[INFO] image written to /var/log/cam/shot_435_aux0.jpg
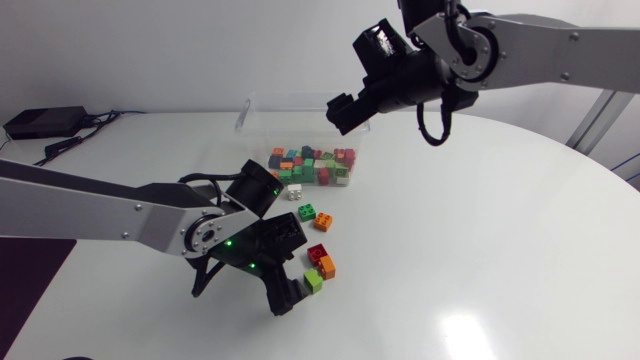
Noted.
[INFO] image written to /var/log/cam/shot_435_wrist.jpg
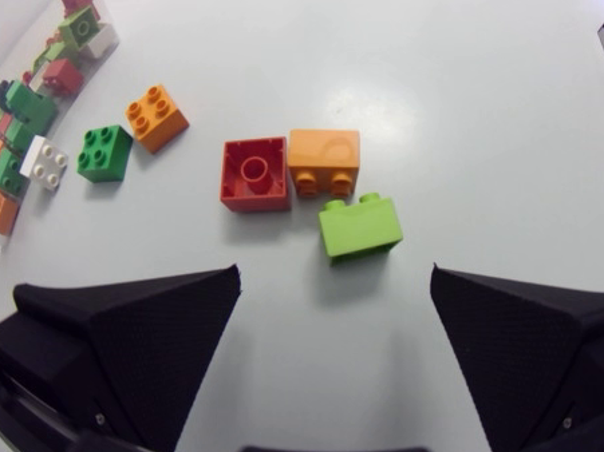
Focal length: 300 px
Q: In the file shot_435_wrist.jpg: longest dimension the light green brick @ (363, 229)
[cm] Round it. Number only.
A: 3
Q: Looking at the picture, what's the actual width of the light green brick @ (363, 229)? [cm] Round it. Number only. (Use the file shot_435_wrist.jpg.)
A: 2
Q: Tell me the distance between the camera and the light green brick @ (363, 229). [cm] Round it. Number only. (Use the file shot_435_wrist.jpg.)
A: 12
